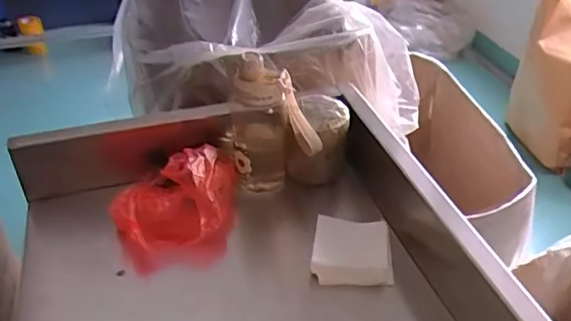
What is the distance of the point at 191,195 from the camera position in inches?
30.20

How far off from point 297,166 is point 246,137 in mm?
94

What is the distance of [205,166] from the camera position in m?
0.78

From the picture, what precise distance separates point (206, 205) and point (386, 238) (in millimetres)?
249

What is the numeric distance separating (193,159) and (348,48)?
0.34 m

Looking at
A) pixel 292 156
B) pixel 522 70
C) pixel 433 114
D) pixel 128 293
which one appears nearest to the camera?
pixel 128 293

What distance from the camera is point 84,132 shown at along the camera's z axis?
820 mm

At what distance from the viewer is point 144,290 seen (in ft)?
2.29

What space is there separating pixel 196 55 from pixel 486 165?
3.582 feet

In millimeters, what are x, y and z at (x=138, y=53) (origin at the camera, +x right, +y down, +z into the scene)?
(-387, -282, 1418)

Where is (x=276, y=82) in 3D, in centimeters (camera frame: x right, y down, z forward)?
(-1.2, -10.7, 74.3)

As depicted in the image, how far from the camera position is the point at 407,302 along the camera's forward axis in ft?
2.16

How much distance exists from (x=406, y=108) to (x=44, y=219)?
0.76 metres

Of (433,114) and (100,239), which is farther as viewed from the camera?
(433,114)

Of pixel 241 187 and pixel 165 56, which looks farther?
pixel 165 56

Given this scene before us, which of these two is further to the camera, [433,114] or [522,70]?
[522,70]

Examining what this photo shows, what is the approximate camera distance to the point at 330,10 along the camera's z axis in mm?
1018

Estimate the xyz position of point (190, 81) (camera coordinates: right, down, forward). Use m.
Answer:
(-0.180, -0.149, 1.026)

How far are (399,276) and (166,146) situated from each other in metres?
0.45

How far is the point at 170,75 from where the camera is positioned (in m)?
1.23

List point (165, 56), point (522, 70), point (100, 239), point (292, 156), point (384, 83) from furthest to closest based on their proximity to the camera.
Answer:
point (522, 70), point (165, 56), point (384, 83), point (292, 156), point (100, 239)

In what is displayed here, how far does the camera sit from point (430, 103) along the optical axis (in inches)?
62.21

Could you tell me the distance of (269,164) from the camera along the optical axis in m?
0.86
